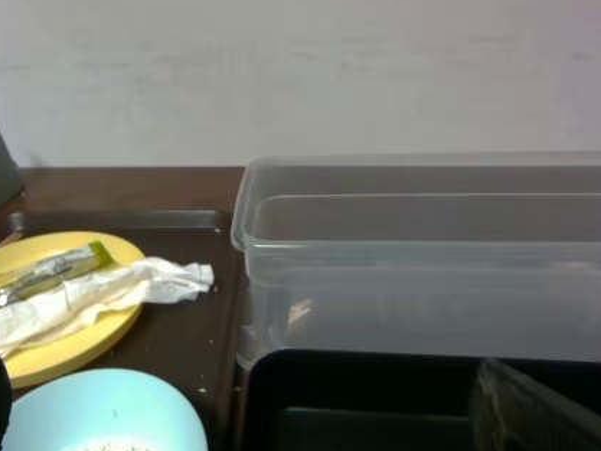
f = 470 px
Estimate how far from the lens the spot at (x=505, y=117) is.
Approximately 23.3 inches.
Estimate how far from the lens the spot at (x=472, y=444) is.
Approximately 10.9 inches.
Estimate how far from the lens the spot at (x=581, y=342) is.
Approximately 13.0 inches.
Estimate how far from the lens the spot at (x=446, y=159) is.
Approximately 15.4 inches.
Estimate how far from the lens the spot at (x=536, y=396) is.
Approximately 3.2 inches.
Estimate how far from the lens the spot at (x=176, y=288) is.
Approximately 14.2 inches.
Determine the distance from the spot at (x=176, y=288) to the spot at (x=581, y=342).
Approximately 11.1 inches.
